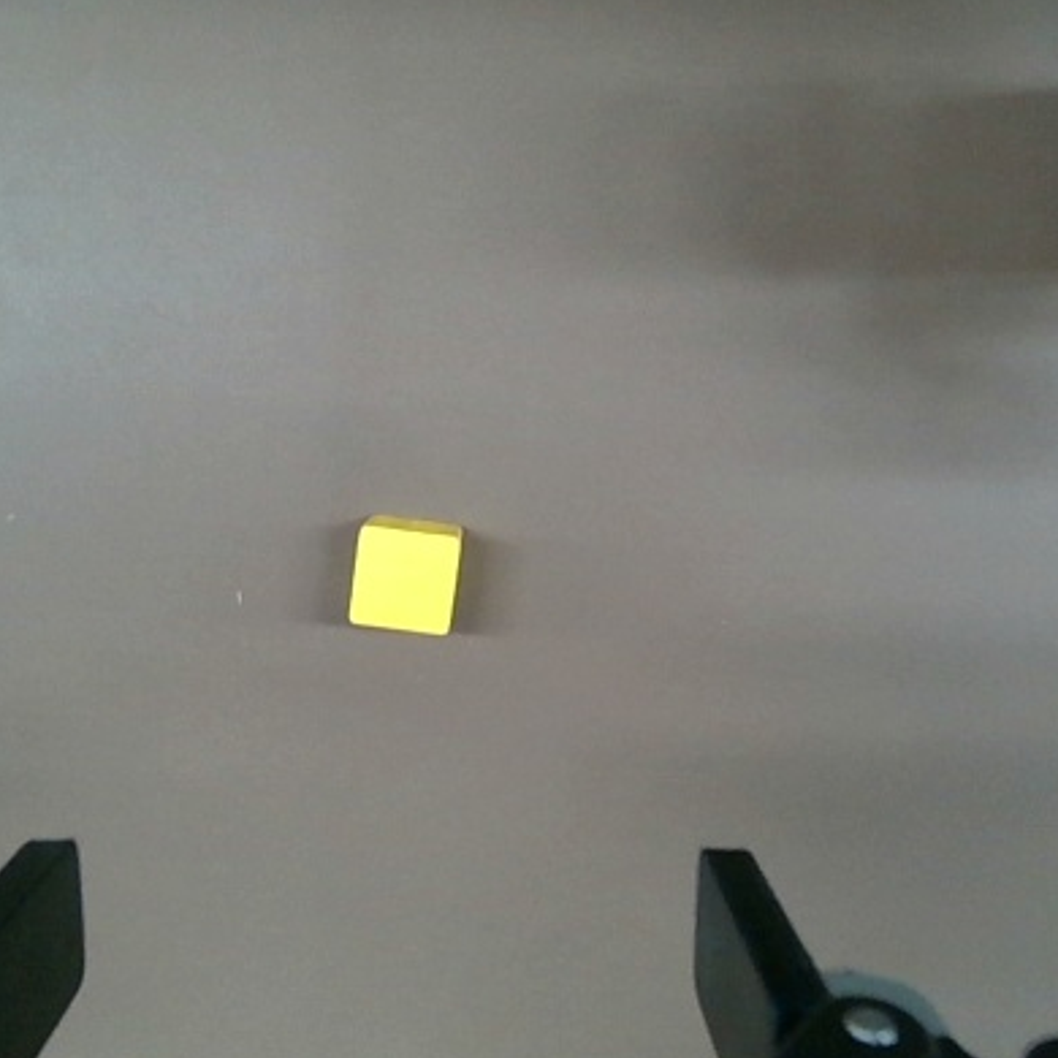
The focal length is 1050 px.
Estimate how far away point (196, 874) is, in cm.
58.1
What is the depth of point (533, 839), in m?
0.575
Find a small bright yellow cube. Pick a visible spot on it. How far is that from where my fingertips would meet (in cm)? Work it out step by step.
Where the fingertips would meet: pixel (398, 874), depth ≈ 16.4 cm
Small bright yellow cube: pixel (410, 557), depth ≈ 51.5 cm
Forward = object depth − fingertip depth = 51.5 − 16.4 = 35.1 cm
Right of the fingertips ≈ -1.7 cm
Down from the fingertips ≈ -2.8 cm
Straight-line distance = √(forward² + right² + down²) = √(35.1² + (-1.7)² + (-2.8)²) = 35.3 cm
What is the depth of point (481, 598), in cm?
56.5
